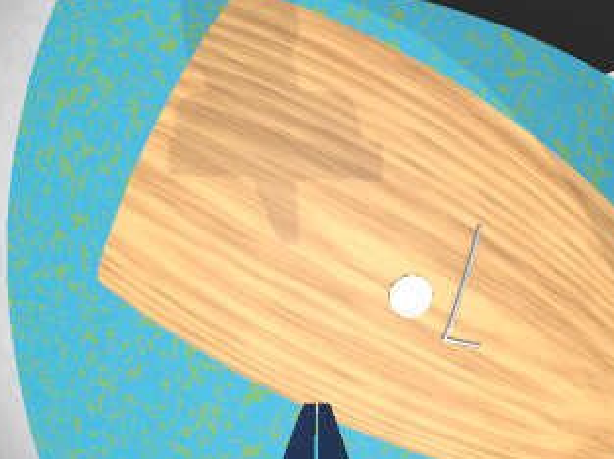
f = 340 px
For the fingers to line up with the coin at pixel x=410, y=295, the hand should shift 2.0 inches to the right.
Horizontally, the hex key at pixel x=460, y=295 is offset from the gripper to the right.
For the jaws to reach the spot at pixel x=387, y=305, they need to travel 1.5 inches to the right, 0.8 inches up and 3.0 inches forward.
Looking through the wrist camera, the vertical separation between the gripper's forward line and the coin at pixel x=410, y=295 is 1.0 inches up.
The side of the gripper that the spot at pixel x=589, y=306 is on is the right.
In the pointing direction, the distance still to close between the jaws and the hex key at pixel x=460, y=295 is 2.7 inches.
